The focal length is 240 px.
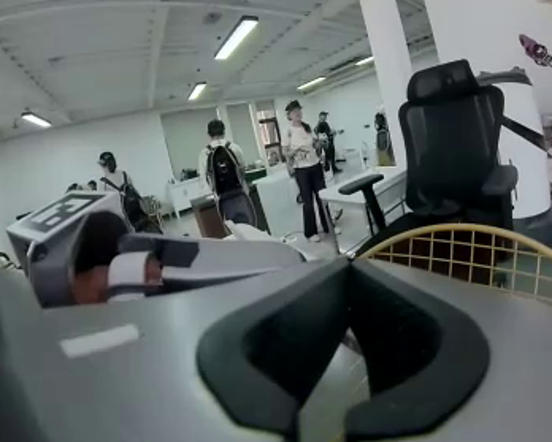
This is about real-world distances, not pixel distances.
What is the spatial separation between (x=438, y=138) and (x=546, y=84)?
5.608 feet

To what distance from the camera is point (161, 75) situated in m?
3.812

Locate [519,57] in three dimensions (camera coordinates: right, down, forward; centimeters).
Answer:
(209.0, -131.6, 104.3)

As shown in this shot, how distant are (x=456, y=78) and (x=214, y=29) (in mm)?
3105

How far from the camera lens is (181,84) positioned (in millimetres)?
4580

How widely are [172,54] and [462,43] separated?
3.911 m

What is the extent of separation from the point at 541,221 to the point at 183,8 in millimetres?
3546

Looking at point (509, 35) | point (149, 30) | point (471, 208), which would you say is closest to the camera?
point (471, 208)

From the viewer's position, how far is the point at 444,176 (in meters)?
0.856

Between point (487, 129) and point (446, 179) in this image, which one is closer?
point (487, 129)

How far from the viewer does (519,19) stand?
851 mm

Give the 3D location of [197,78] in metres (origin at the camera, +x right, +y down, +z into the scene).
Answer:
(-1.758, -2.746, 4.417)

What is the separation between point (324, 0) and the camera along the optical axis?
2.082 m

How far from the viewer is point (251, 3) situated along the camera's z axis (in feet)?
6.762

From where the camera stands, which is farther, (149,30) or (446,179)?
(149,30)

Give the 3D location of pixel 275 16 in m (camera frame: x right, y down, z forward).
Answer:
(-0.178, -2.553, 2.402)

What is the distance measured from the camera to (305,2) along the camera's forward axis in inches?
82.81

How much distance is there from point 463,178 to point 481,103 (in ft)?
1.070

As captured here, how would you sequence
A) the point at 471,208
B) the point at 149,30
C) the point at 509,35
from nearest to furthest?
the point at 471,208, the point at 509,35, the point at 149,30

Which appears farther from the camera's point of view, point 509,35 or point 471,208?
point 509,35

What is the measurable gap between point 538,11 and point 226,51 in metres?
3.545

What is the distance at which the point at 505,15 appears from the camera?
930mm

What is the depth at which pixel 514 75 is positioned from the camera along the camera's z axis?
654mm
